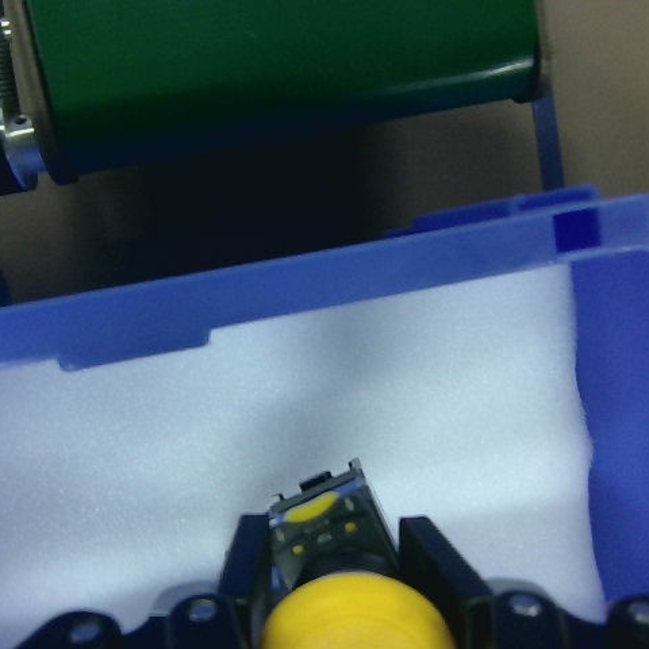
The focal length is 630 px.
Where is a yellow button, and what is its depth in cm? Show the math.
Pixel: (345, 609)
Edge pixels: (273, 610), (437, 610)
Size in pixels = 437 − 273 = 164 px
Real size ≈ 2.9 cm
Distance = focal length × real size / size in pixels = 630 × 2.9 / 164 = 11.1 cm
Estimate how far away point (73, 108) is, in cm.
17.9
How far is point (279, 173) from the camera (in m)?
0.256
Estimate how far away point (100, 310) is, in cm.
12.5
